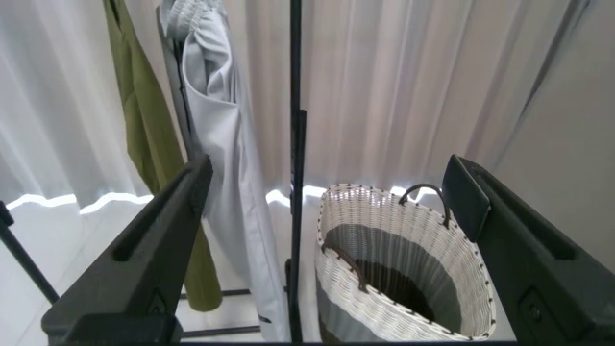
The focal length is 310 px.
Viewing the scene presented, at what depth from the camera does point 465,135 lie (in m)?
1.534

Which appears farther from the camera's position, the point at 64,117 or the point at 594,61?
the point at 64,117

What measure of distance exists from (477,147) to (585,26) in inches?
25.58

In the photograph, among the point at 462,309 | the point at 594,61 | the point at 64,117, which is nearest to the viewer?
the point at 462,309

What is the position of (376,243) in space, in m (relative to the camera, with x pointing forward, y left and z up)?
(1.026, -0.232, -0.236)

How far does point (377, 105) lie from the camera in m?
1.385

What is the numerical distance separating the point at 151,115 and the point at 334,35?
3.001ft

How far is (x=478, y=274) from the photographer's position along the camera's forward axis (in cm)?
70.8

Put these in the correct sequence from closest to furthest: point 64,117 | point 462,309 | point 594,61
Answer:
point 462,309 < point 594,61 < point 64,117

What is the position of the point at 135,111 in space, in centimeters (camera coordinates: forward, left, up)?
(47.9, 26.6, 9.5)

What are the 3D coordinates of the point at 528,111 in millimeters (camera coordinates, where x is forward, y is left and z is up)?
(1247, -903, 247)

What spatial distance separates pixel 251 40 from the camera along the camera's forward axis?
1164mm

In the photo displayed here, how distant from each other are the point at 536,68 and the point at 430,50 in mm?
421

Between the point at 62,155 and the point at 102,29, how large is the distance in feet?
1.934

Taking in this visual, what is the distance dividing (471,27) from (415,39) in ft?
0.747

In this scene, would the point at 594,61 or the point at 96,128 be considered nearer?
the point at 594,61

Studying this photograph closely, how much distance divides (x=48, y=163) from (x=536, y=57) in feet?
6.978

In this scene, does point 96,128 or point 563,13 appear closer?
point 563,13

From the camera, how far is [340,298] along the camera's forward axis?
0.745 meters

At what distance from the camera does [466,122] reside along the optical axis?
1.490 m

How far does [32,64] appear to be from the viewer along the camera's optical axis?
1.146m

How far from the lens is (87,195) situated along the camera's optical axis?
1458mm

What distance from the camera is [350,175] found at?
1.614m
